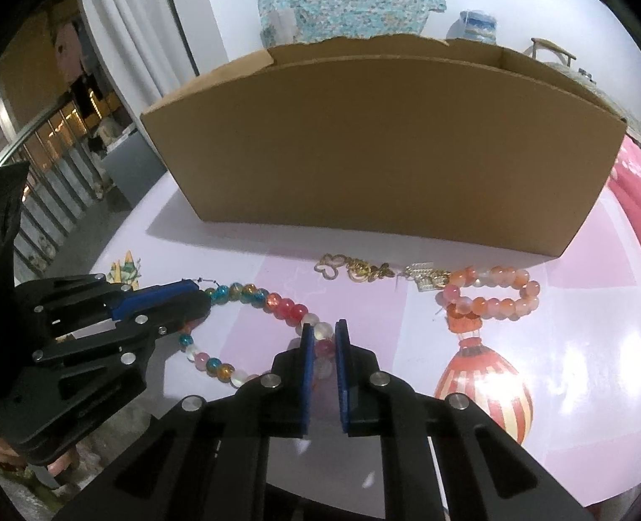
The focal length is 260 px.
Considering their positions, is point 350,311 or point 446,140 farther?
point 350,311

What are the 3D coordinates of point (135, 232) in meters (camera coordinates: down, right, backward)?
(-0.034, -0.216, -0.245)

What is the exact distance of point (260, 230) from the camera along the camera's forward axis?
19.6 centimetres

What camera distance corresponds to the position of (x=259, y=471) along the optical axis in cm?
4.4

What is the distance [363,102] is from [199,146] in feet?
0.35

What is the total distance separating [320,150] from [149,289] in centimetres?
12.6

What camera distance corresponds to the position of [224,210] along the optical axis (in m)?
0.20

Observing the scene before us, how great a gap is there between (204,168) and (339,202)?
0.321 feet

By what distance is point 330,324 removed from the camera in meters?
0.14

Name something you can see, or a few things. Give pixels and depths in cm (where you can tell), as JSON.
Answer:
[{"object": "table", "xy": [290, 459], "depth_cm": 9.9}, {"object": "bead necklace", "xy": [283, 306]}, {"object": "cardboard box", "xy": [384, 150], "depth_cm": 11.7}]

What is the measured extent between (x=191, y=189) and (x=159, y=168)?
1.42 metres

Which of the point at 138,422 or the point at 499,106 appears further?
the point at 138,422

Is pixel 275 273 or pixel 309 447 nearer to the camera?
pixel 309 447

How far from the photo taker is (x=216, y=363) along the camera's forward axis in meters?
0.13

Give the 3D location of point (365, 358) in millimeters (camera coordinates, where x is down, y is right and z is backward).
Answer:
(36, 17, -91)

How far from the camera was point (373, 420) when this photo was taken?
6.3cm

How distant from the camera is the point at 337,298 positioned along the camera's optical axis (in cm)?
14.9

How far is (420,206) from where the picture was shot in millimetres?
141
